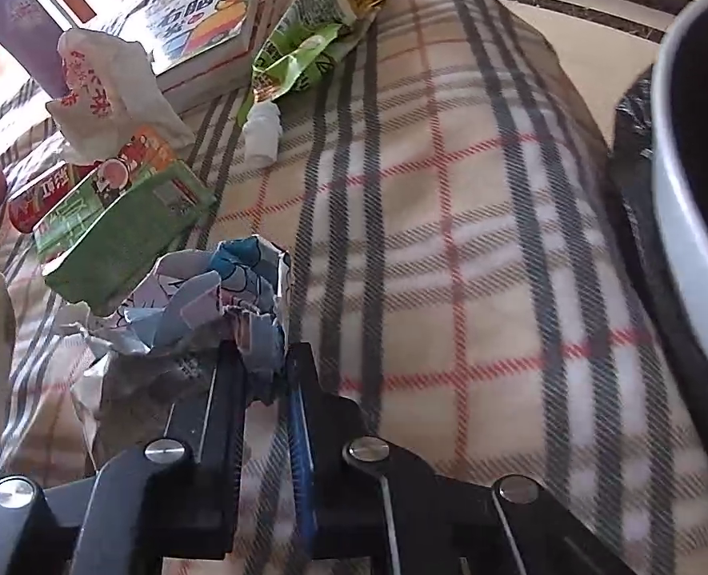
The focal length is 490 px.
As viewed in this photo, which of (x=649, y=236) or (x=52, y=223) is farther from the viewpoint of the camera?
(x=52, y=223)

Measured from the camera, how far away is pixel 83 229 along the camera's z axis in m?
0.203

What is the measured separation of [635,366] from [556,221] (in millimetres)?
50

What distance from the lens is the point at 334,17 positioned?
0.791 ft

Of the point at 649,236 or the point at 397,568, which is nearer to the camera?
the point at 397,568

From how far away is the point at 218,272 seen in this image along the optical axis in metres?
0.125

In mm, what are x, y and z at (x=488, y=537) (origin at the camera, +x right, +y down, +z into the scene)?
(24, 41, 72)

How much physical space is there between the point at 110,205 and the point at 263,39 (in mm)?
154

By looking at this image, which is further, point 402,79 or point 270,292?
point 402,79

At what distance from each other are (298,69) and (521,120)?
0.100 m

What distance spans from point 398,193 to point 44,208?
0.773 ft

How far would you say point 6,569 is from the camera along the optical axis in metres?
0.046

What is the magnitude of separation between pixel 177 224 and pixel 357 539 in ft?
0.586

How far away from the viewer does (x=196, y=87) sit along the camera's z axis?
10.77 inches

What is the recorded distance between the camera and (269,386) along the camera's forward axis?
0.399ft

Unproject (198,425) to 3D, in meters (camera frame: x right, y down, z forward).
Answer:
(-0.028, 0.027, 0.088)

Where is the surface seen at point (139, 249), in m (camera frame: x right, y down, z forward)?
(-0.097, -0.016, 0.210)

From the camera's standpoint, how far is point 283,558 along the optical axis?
121 mm

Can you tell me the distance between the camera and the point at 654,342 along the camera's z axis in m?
0.109

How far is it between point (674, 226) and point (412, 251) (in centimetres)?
8.4

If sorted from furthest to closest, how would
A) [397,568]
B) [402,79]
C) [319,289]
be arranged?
[402,79], [319,289], [397,568]

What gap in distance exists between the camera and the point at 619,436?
0.332ft

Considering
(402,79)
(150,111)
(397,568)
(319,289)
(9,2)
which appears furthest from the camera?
(9,2)
